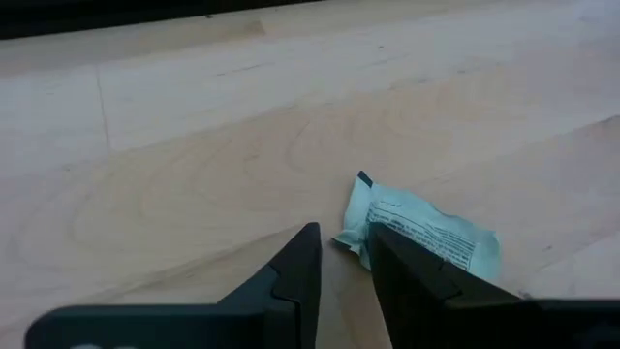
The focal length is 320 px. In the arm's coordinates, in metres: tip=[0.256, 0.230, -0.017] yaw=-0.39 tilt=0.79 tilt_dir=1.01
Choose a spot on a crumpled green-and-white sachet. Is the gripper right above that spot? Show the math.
Crumpled green-and-white sachet: at (421, 228)
Going straight down, the gripper lands at: (341, 233)
Gap right in the picture ≈ 0.020 m
Gap up in the picture ≈ -0.002 m
Picture right, in the arm's axes = (cos(yaw), sin(yaw)) = (cos(-0.39), sin(-0.39)) = (0.925, -0.380)
Picture up, in the arm's axes = (-sin(yaw), cos(yaw)) = (0.380, 0.925)
Move = gap right * picture right + gap up * picture up = 0.020 * (0.925, -0.380) + (-0.002) * (0.380, 0.925) = (0.018, -0.009) m
New position = tip + move = (0.256, 0.230) + (0.018, -0.009) = (0.274, 0.221) m
Distance to move = sqrt(0.018^2 + (-0.009)^2) = 0.02012 m
Lined up (within 0.02 m)? 0.02012 >= 0.02, so no
